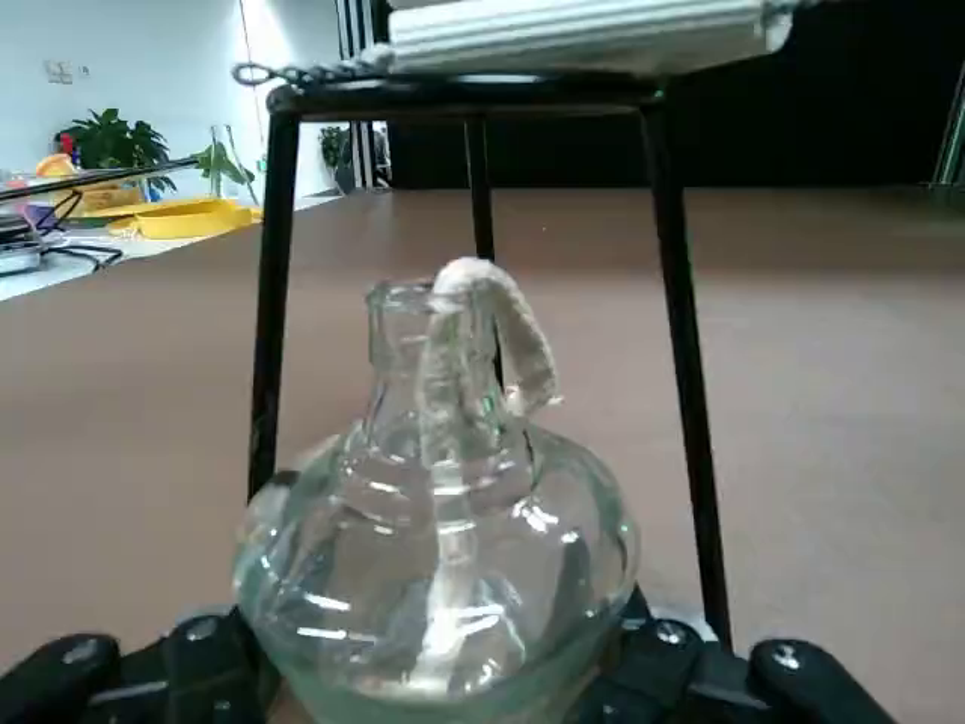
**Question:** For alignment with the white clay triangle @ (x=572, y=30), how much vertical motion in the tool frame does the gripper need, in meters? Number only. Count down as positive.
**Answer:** -0.110

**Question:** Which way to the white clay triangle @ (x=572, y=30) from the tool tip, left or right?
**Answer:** right

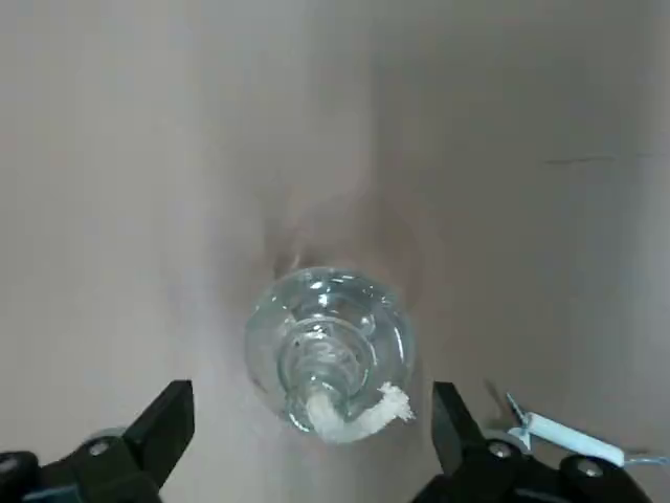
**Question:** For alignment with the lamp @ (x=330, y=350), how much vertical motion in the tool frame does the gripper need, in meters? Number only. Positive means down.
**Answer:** -0.005

